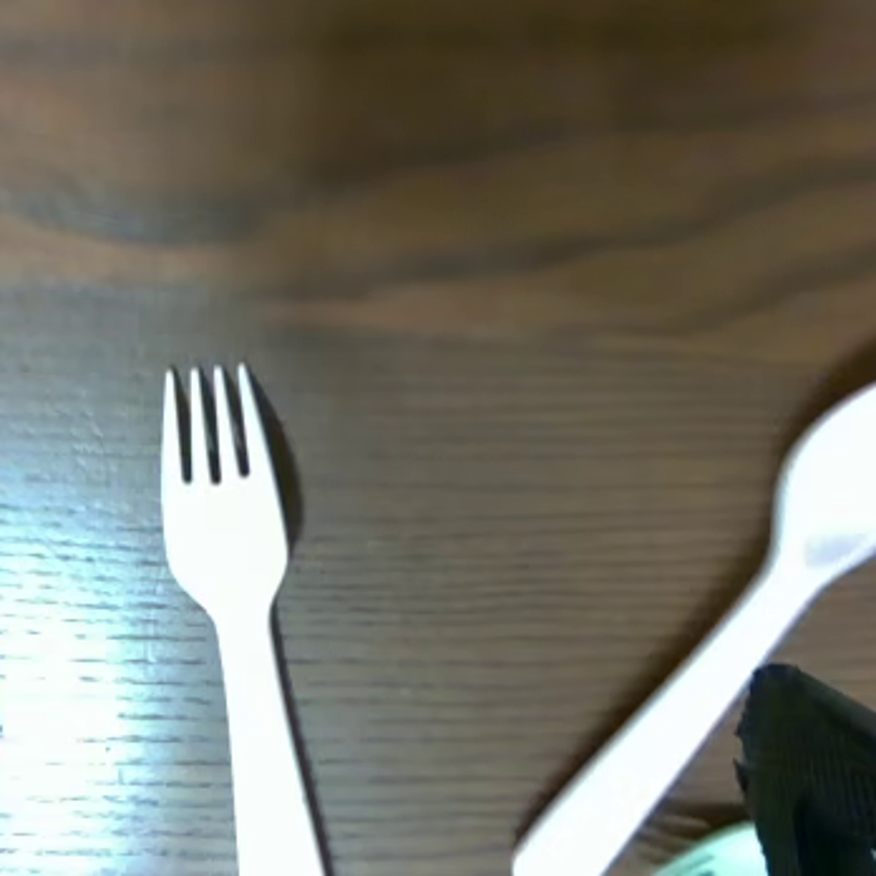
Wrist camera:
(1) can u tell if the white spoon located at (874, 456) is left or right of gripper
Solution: Right
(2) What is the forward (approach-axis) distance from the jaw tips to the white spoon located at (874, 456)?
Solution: 96 millimetres
